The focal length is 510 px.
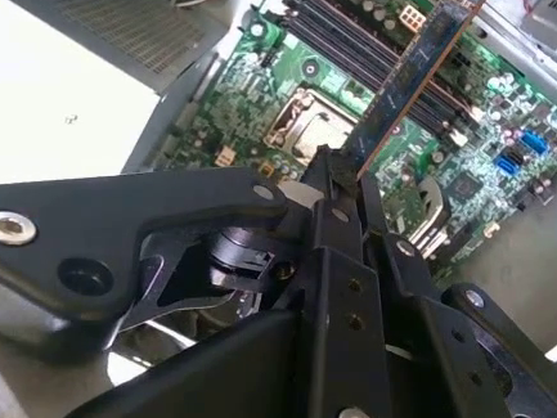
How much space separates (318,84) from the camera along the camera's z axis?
1.163 feet

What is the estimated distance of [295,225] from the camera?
0.379 ft

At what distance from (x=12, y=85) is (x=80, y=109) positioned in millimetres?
29

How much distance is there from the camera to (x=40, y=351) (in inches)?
2.65

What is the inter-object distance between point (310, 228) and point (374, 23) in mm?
249

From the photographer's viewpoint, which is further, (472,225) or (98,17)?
(472,225)

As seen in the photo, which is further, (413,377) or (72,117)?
(72,117)

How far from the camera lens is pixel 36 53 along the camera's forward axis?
0.22m

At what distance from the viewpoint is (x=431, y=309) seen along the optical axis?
93 mm

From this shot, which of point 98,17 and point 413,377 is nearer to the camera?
point 413,377

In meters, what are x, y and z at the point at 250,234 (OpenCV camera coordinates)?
(-0.006, 0.005, 0.106)

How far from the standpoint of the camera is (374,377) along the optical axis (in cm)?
7.2

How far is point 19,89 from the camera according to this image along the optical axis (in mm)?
227

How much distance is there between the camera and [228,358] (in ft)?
0.24

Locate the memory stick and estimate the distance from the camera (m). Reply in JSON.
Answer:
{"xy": [418, 64], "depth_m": 0.144}

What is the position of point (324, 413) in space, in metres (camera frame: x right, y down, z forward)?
(0.006, 0.025, 0.063)

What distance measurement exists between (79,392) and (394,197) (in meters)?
0.33
